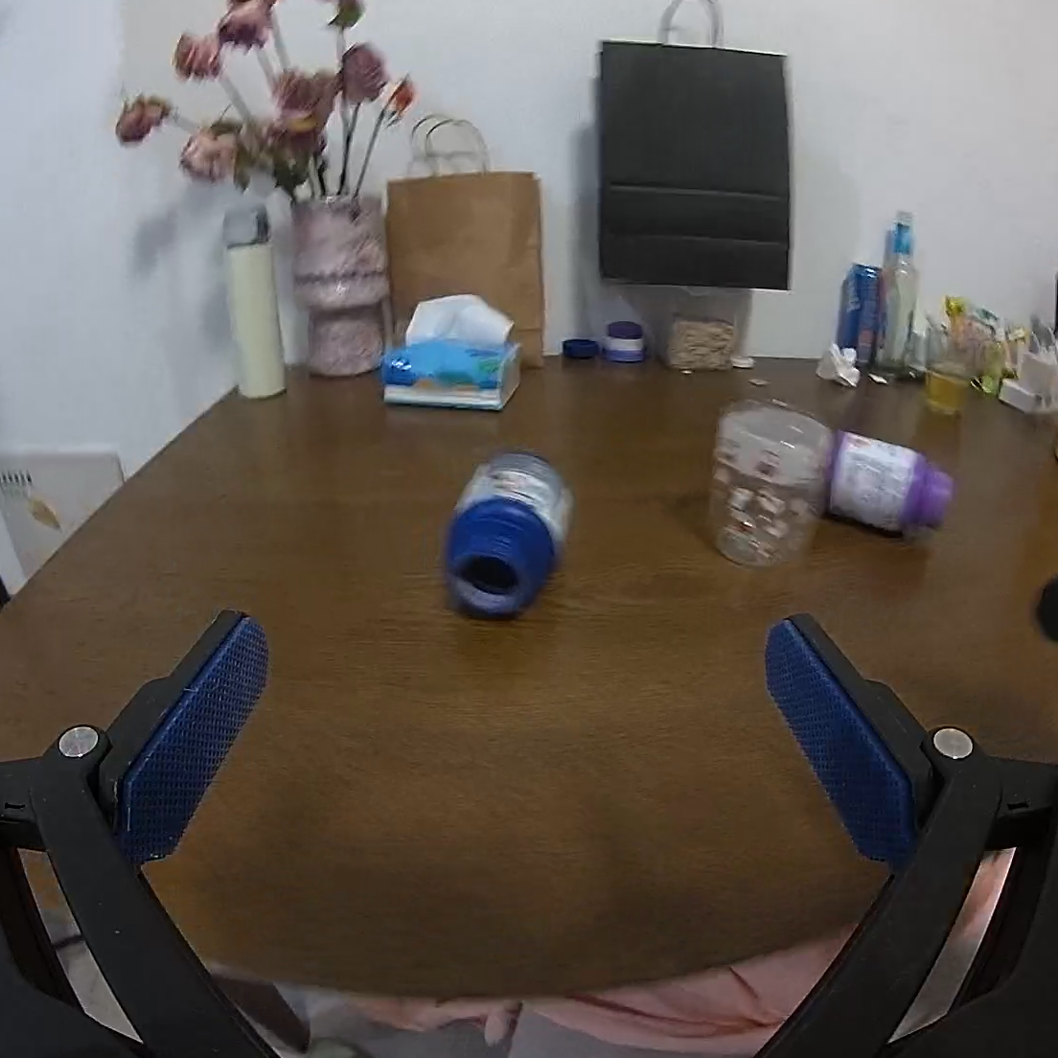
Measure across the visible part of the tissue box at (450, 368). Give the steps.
Real size ~ 7.1 cm
Edge pixels: (448, 406), (452, 340)
Size in the image = sqrt((452 - 448)**2 + (406 - 340)**2) = 66 px
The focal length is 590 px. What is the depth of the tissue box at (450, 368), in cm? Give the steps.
Depth = focal length * real size / size in the image = 590 * 7.1 / 66 = 63.5 cm
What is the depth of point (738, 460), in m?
0.334
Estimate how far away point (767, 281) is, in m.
0.690
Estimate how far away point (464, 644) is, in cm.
29.6
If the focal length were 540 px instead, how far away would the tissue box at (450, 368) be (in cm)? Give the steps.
Depth = focal length * real size / size in the image = 540 * 7.1 / 66 = 58.1 cm
